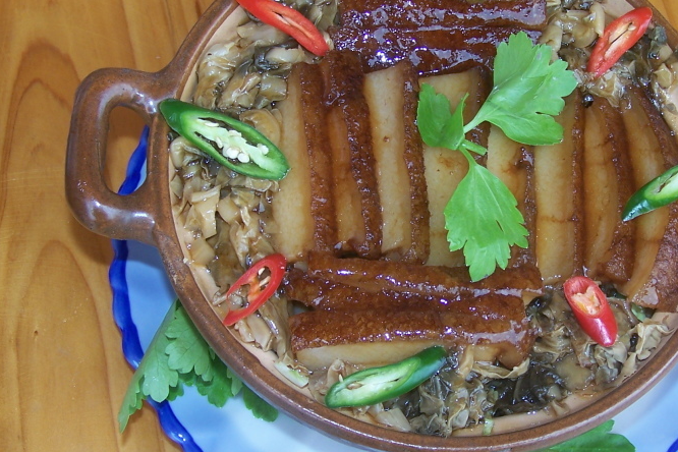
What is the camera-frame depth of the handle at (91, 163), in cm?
44.9
